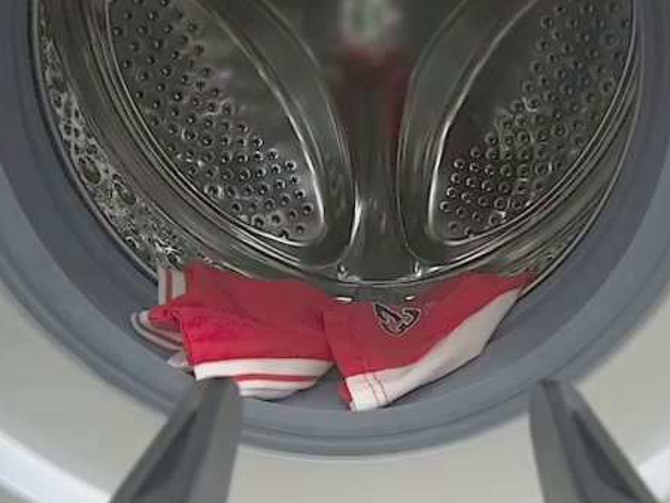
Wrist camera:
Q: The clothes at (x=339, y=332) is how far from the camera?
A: 13.4 in
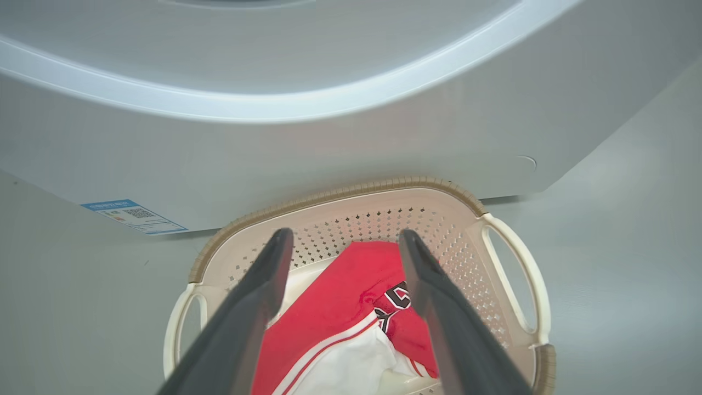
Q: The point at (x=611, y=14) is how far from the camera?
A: 5.7 in
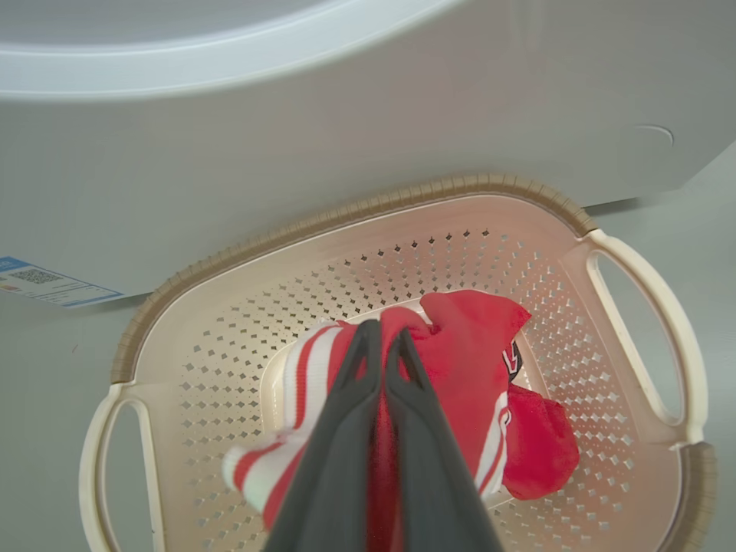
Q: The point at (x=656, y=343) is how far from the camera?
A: 13.5 in
